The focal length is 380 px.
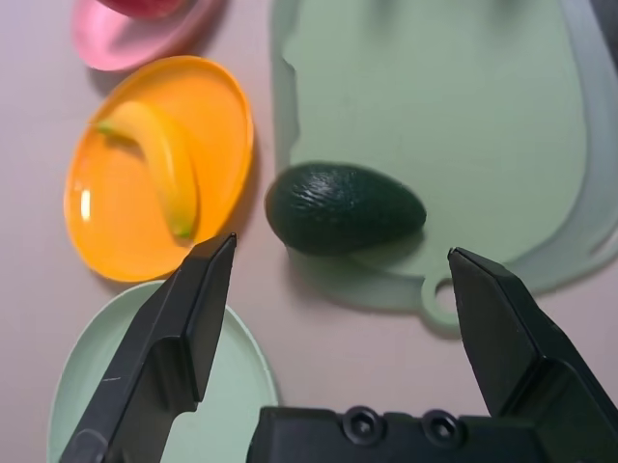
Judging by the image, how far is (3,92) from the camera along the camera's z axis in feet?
1.651

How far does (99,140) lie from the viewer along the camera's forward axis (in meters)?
0.371

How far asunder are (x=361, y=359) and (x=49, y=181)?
385 mm

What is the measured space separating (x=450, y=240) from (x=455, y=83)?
10.6 cm

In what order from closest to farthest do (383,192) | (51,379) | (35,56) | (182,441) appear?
(383,192), (182,441), (51,379), (35,56)

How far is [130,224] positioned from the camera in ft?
1.104

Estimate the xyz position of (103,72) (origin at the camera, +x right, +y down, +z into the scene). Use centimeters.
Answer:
(-22.7, -17.8, 41.7)

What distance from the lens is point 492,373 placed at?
0.094 metres

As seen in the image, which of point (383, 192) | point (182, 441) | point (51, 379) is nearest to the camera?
point (383, 192)

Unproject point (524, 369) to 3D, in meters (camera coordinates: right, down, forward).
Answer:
(0.046, 0.029, 0.080)

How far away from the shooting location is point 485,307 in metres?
0.100

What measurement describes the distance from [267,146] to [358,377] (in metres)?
0.182

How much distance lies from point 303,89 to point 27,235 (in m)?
0.339

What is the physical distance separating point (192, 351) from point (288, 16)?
0.317m

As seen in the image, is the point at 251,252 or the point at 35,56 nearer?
the point at 251,252

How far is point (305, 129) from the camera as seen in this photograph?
0.945 ft

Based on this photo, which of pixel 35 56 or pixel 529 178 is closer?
pixel 529 178

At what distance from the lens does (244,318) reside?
274 millimetres

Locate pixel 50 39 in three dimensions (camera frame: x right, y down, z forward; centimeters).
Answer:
(-33.0, -24.8, 48.2)

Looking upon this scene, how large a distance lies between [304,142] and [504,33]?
0.487ft

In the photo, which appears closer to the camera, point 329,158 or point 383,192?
point 383,192

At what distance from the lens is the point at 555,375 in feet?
0.251

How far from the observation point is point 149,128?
31.5 centimetres
